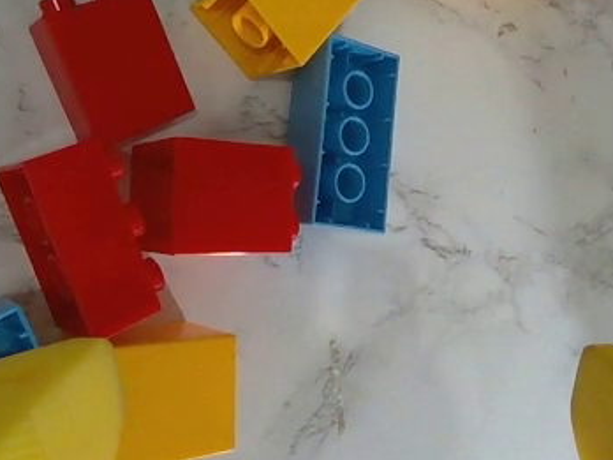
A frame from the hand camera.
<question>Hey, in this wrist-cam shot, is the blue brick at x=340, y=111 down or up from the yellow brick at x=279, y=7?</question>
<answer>down</answer>
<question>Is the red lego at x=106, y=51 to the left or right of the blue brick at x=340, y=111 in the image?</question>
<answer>left</answer>
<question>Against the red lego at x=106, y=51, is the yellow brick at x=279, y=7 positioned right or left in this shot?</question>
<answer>right</answer>
